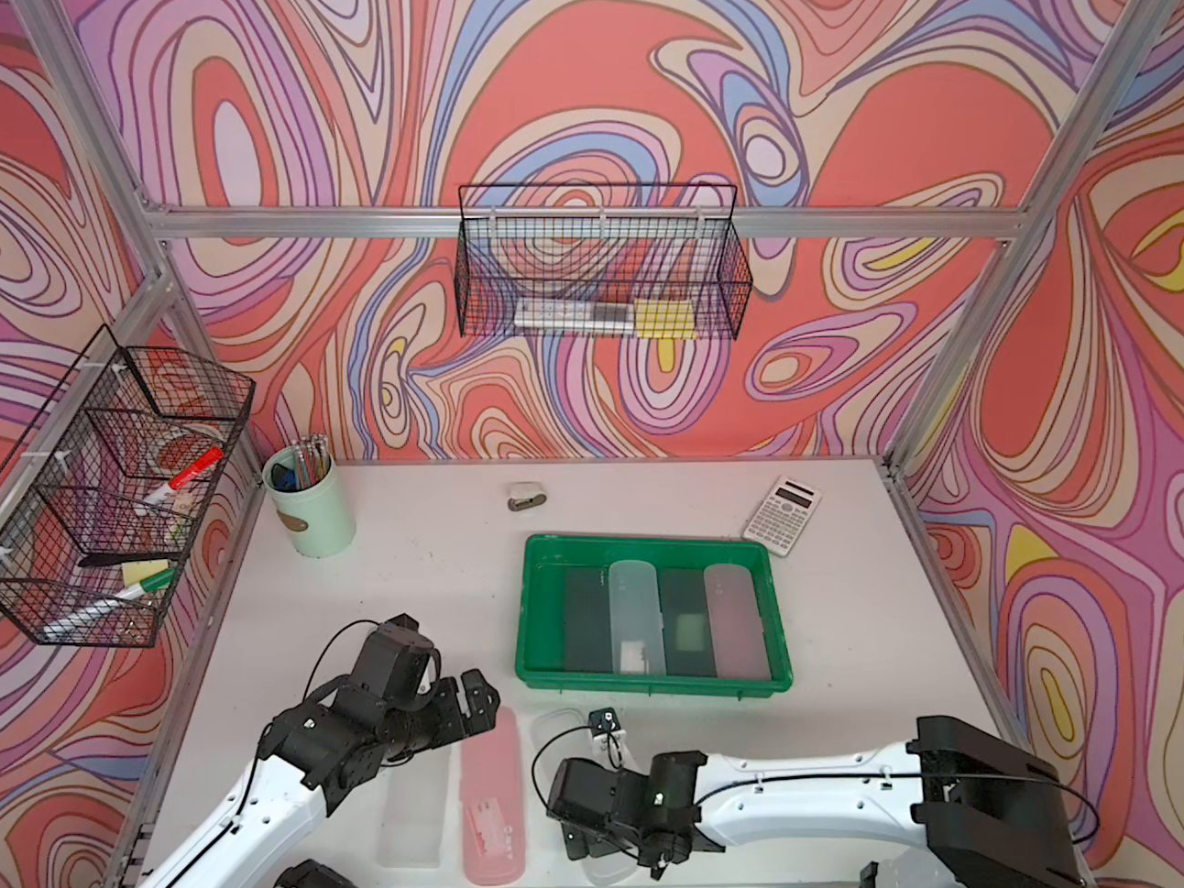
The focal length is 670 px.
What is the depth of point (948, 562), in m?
1.131
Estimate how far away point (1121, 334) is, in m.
0.779
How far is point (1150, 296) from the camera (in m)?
0.744
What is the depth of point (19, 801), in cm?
71.6
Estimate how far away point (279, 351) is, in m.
1.086
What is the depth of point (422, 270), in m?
0.987
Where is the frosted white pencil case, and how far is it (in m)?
(636, 615), 1.015 m
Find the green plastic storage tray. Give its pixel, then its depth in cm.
(622, 614), 102.2 cm
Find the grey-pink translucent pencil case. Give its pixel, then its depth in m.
(742, 652), 0.966 m
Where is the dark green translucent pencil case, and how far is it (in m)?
(683, 589), 1.026 m
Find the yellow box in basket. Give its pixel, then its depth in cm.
(679, 313), 93.1 cm
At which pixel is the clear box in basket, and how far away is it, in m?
(619, 318), 0.841 m
